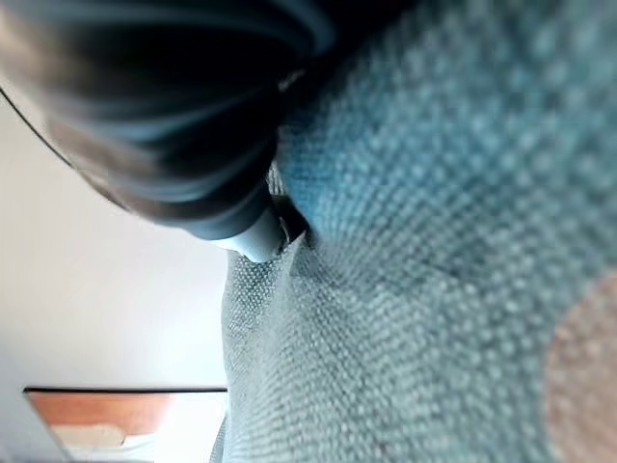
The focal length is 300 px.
Does the surface at 107,110 fall at a range of less than 2 cm from the camera? Yes or no?
Answer:
no
The surface at 447,357 is how far from the camera, in cm?
Answer:
The surface at 447,357 lies at roughly 6 cm from the camera.
Now find how far the surface at 447,357 is from the surface at 366,340. (in cm)
Answer:
In the real scene, the surface at 366,340 and the surface at 447,357 are separated by 2 cm, point to point.
The surface at 242,431 and the surface at 107,110: distance, in cm?
Answer:
Going straight from the surface at 242,431 to the surface at 107,110 covers 12 cm.
Distance, the surface at 325,229 to the surface at 307,213, in cm?
Answer:
The vector from the surface at 325,229 to the surface at 307,213 has a length of 1 cm.
Distance of the surface at 325,229 from the lens, in cm?
Answer:
The camera sees the surface at 325,229 at a depth of 9 cm.
Report the depth value at the surface at 307,213. (in cm)
Answer:
The camera's distance to the surface at 307,213 comes out to 10 cm.
